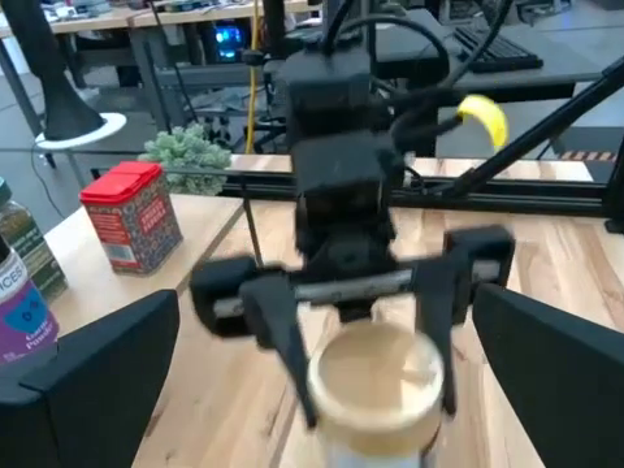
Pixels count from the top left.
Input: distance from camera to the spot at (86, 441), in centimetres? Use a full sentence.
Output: The camera is separated from the spot at (86, 441) by 6.7 cm.
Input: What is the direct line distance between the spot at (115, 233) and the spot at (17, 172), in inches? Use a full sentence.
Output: As the crow flies, the spot at (115, 233) to the spot at (17, 172) is 132.2 in.
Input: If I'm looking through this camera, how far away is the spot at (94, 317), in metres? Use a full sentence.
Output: From where the picture was taken, the spot at (94, 317) is about 0.327 m away.
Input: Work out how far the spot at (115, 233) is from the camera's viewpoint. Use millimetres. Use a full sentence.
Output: In camera coordinates, the spot at (115, 233) has a depth of 338 mm.
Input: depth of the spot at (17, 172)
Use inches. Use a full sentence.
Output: Looking through the camera, the spot at (17, 172) is about 117.4 in away.
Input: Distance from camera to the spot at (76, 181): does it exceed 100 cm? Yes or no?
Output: Yes
